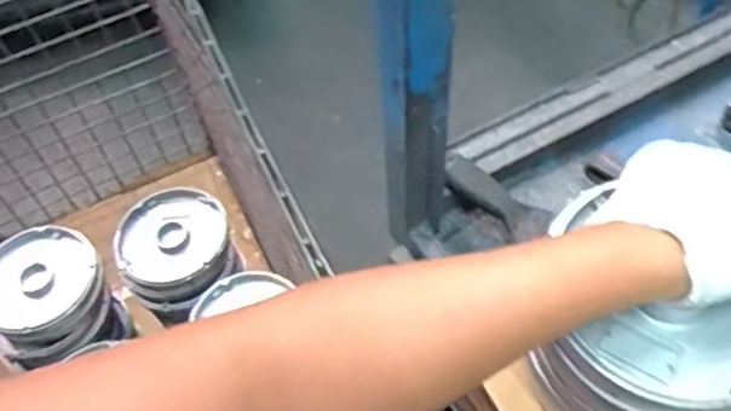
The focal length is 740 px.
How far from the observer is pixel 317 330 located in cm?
32.5

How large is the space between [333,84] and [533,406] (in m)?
1.355

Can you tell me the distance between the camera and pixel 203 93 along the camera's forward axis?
1.382 m

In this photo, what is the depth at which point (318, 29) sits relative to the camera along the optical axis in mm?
1803

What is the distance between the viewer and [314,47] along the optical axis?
1800 mm

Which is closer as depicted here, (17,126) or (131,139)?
(17,126)

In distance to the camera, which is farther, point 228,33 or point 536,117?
point 228,33

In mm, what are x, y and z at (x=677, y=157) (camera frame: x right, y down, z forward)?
(185, -28, 439)

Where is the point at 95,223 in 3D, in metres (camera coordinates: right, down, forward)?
(-0.529, 0.034, 1.444)

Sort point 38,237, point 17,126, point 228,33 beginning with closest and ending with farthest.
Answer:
point 38,237 → point 17,126 → point 228,33

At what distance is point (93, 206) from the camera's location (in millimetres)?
1431

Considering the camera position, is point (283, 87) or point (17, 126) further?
point (283, 87)

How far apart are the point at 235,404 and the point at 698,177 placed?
29.5 centimetres

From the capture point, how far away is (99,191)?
4.692 feet

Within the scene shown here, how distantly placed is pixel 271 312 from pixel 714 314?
0.253 metres

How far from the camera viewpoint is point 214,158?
1.492 metres

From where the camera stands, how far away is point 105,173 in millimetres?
1414

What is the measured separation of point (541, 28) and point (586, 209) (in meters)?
1.895

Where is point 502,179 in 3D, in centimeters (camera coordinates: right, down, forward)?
(14.7, -2.8, 79.3)

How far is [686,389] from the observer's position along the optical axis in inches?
15.21

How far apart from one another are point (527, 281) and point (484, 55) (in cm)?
202.2

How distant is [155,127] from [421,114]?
91.8 cm

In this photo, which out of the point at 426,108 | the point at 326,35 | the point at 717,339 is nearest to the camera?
the point at 717,339
